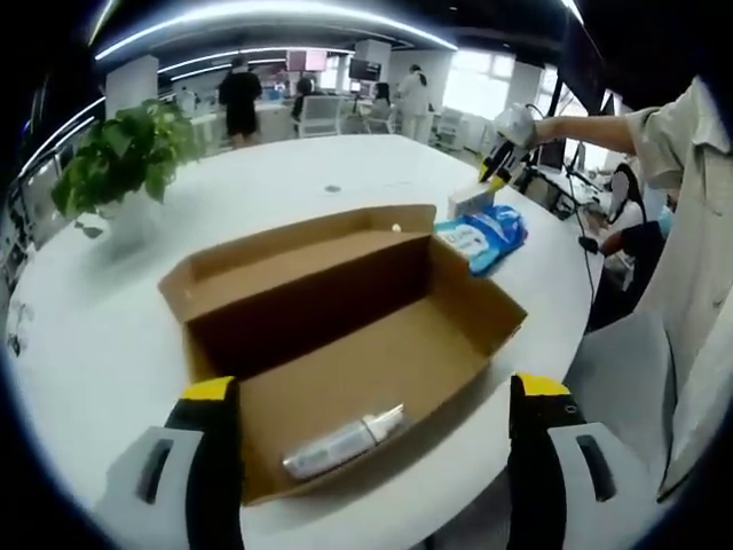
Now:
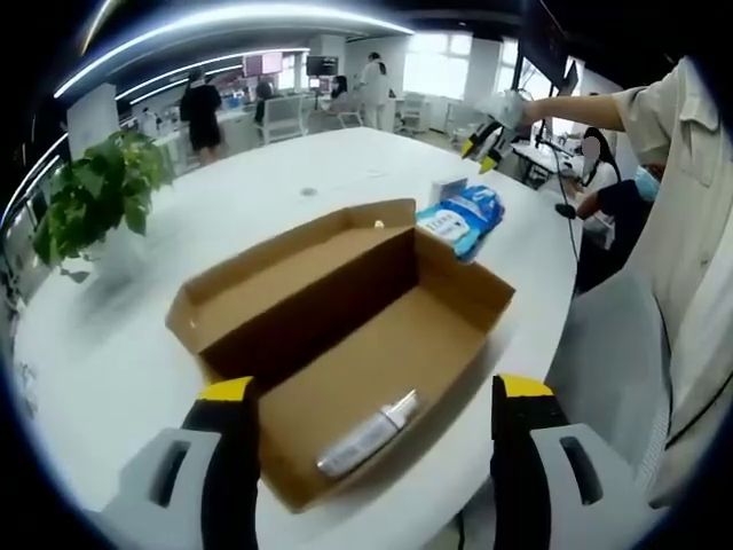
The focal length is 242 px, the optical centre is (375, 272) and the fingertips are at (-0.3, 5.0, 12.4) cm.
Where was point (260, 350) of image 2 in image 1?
[252, 332]
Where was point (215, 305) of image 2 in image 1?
[217, 280]
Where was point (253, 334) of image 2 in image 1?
[247, 314]
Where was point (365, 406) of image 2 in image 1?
[348, 410]
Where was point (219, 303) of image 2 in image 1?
[221, 279]
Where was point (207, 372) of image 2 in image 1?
[192, 344]
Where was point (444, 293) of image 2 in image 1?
[453, 308]
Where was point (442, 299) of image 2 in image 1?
[450, 314]
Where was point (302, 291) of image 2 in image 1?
[304, 279]
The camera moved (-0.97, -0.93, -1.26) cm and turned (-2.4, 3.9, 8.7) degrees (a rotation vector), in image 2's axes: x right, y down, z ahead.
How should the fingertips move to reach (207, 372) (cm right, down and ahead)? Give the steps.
Match in image 1: (192, 344)
Lens distortion: too large to triangulate
Depth ≈ 15.4 cm
Right of the camera ≈ -14.1 cm
Down from the camera ≈ 8.4 cm
From the fingertips = (right, down, depth) − fingertips = (-14.1, 8.4, 15.4) − (-0.3, 5.0, 12.4) = (-13.8, 3.4, 3.0) cm
Would the fingertips close on that exact spot? no
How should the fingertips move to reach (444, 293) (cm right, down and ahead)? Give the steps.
Match in image 1: (453, 308)
Lens distortion: small
Corrected for the turn = (453, 308) rotated by (2.4, -3.9, -8.7) degrees = (439, 286)
Parallax in y = 286 − 293 = -7 px, too small to triangulate
Depth ≈ 31.9 cm
Right of the camera ≈ 9.4 cm
Down from the camera ≈ 2.8 cm
From the fingertips = (right, down, depth) − fingertips = (9.4, 2.8, 31.9) − (-0.3, 5.0, 12.4) = (9.7, -2.2, 19.5) cm
Would the fingertips close on that exact spot? no
